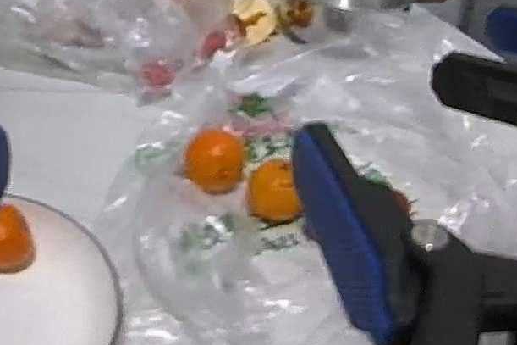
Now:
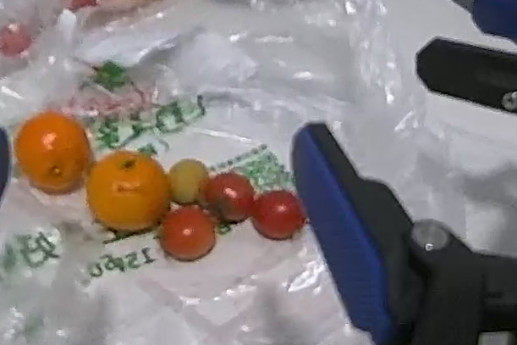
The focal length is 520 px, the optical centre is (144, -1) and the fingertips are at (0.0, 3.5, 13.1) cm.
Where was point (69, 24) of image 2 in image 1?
[223, 61]
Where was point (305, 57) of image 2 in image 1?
[402, 95]
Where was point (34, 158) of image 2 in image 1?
[203, 164]
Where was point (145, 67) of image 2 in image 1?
[282, 98]
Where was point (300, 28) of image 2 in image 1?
[398, 73]
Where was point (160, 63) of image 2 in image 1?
[292, 96]
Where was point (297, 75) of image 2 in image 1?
[395, 110]
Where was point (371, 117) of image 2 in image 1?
[452, 143]
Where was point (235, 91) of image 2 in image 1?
[347, 120]
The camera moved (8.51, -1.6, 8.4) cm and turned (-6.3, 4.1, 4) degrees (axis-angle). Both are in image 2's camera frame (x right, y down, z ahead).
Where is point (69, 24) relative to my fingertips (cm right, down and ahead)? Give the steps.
Match in image 1: (223, 61)
Lens distortion: small
Without the rotation = (223, 61) rotated by (6.3, -4.1, -4) degrees = (187, -1)
Disparity in x = 187 - 69 = 118 px
Pixels from centre = 187 - 144 = 43 px
Depth = (focal length · move right - pixels from centre · move ahead) / disparity = (520 · 8.51 - 43 · 8.4) / 118 = (4425.2 - 361.2) / 118 = 4064 / 118 = 34.4 cm
Right of the camera = (x - centre x) · depth / focal length = (69 - 144) · 34.4 / 520 = -5.0 cm
Down from the camera = (y - centre y) · depth / focal length = (24 - (-1)) · 34.4 / 520 = 1.7 cm
Offset = (right, down, depth) - fingertips = (-5.0, 1.7, 34.4) - (0.0, 3.5, 13.1) = (-5.0, -1.8, 21.3) cm
If I closed now, would that point be between the fingertips? no
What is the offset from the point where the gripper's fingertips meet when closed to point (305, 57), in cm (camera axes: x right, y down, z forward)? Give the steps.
Match in image 1: (402, 95)
Lens distortion: too large to triangulate
Depth by eye ≈ 33.7 cm
Right of the camera ≈ 10.8 cm
Down from the camera ≈ 3.9 cm
Offset = (right, down, depth) - fingertips = (10.8, 3.9, 33.7) - (0.0, 3.5, 13.1) = (10.8, 0.4, 20.6) cm
If I closed now, would that point be between the fingertips? no
